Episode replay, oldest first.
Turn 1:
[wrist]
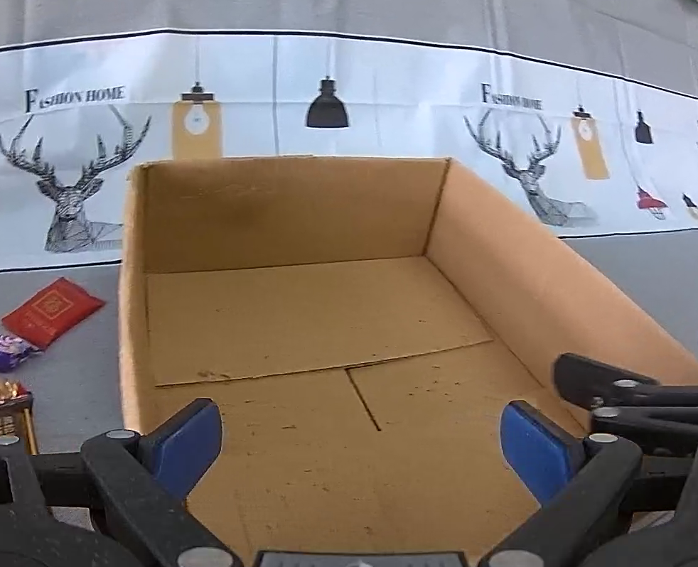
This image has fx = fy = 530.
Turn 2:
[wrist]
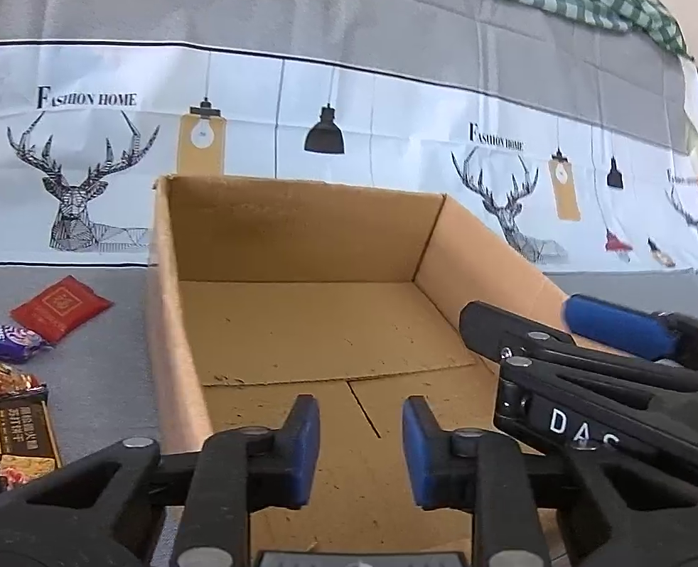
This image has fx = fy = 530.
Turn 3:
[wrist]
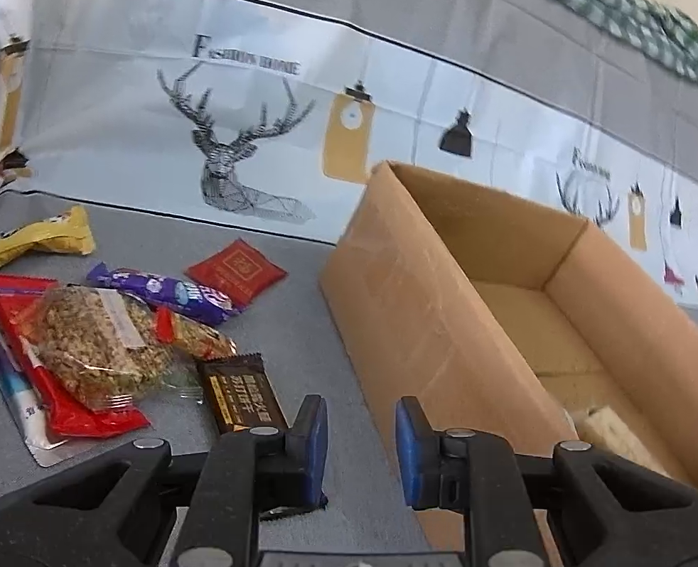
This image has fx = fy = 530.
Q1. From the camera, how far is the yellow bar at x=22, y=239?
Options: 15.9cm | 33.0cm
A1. 33.0cm

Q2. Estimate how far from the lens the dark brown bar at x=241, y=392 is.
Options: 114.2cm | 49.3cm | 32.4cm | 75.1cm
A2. 32.4cm

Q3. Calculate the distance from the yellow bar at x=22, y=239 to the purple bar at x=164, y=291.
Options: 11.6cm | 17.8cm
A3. 11.6cm

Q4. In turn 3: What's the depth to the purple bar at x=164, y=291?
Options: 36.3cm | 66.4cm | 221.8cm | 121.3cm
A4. 36.3cm

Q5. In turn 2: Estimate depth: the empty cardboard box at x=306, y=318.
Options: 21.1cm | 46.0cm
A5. 46.0cm

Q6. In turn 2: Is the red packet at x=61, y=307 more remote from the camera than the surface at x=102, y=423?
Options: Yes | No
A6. Yes

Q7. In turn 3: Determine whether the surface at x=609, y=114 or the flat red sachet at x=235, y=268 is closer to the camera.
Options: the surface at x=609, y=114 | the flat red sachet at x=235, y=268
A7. the flat red sachet at x=235, y=268

